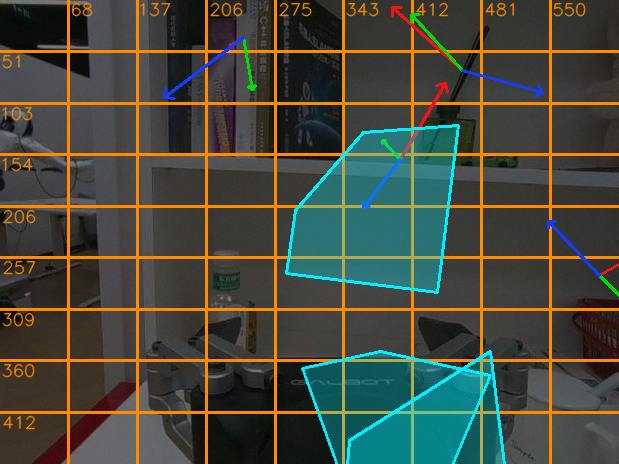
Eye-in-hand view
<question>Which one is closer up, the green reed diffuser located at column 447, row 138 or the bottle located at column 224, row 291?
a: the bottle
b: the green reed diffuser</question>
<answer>a</answer>
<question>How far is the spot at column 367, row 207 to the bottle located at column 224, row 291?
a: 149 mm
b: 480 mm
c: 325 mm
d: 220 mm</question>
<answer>c</answer>
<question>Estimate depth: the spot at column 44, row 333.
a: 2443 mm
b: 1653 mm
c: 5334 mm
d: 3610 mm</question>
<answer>a</answer>
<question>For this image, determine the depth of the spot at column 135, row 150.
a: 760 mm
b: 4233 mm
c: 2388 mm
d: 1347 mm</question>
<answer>a</answer>
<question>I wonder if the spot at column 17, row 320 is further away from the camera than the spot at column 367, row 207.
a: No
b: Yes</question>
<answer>b</answer>
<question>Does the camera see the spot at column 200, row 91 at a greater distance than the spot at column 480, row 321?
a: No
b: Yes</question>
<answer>a</answer>
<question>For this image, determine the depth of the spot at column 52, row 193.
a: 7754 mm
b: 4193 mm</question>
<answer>b</answer>
